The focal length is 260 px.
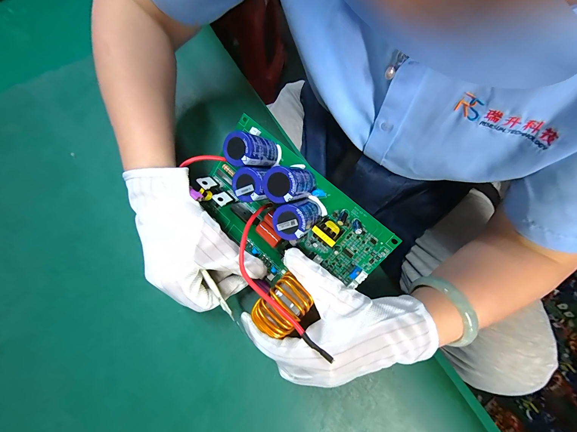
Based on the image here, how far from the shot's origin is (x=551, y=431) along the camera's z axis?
609 mm

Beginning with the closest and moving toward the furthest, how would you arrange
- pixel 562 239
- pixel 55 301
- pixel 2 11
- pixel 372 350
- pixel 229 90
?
pixel 372 350, pixel 562 239, pixel 55 301, pixel 229 90, pixel 2 11

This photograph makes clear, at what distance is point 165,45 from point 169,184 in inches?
5.86

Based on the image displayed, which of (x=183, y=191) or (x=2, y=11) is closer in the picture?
(x=183, y=191)

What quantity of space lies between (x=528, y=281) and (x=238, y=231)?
0.299 meters

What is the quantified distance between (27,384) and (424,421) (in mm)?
393

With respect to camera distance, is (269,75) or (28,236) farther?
(269,75)

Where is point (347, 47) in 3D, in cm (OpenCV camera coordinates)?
(5.9, -16.9, 25.7)

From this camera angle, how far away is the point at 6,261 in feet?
0.968

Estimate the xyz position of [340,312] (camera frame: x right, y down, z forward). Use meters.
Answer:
(0.044, 0.082, 0.217)

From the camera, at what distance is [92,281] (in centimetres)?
28.5

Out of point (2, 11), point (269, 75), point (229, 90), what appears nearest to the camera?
point (229, 90)

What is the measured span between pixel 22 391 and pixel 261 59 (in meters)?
1.081

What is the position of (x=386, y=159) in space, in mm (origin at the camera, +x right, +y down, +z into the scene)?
(126, -73, 331)

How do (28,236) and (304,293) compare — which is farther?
(28,236)

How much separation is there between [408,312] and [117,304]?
0.297 meters

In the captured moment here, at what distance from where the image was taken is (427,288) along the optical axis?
25.9 centimetres

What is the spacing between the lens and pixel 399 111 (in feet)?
0.914

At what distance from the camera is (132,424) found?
0.835 ft

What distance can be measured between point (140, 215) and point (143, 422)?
0.211 m

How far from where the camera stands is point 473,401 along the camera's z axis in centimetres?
25.6

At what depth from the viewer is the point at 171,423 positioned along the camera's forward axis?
256mm

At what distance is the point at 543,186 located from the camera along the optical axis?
23.2 centimetres
